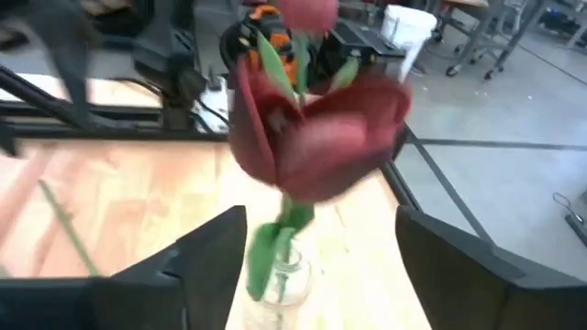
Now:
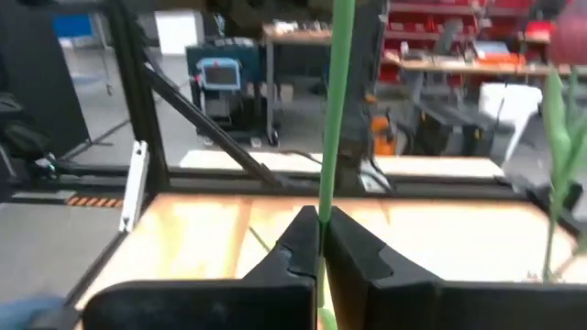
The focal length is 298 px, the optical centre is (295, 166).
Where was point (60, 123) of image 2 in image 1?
out of view
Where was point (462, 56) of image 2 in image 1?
out of view
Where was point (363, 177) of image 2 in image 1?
[204, 116]
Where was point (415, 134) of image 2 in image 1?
[317, 53]
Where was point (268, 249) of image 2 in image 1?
[57, 210]
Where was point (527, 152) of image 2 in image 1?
[415, 77]
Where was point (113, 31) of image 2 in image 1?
out of view
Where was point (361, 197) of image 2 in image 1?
[197, 139]
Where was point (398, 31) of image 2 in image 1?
out of view
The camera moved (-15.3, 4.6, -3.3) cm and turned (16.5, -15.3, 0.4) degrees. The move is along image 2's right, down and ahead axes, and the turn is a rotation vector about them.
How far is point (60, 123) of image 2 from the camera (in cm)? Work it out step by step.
Same point in image 1: out of view, so can't triangulate
Estimated depth ≈ 235.9 cm
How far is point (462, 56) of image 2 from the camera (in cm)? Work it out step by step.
Same point in image 1: out of view, so can't triangulate
Estimated depth ≈ 283.0 cm
